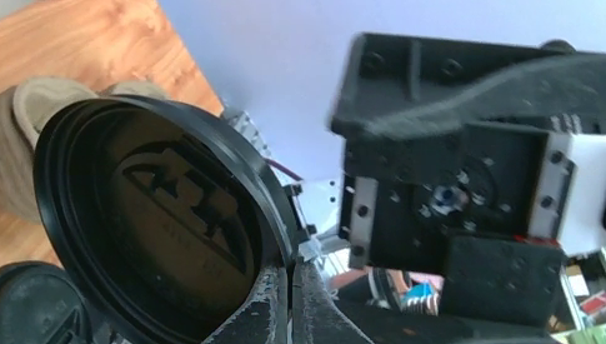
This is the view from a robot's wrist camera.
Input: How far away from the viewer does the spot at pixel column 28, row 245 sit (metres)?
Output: Around 0.451 metres
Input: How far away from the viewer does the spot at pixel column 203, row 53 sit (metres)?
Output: Around 0.873 metres
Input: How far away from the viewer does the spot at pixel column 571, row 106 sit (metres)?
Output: Around 0.204 metres
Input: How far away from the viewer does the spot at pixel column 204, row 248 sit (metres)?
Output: Around 0.161 metres
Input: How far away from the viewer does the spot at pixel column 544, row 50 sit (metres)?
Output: Around 0.203 metres
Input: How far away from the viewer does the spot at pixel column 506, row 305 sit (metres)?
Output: Around 0.241 metres
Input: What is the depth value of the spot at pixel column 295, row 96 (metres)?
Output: Around 0.894 metres
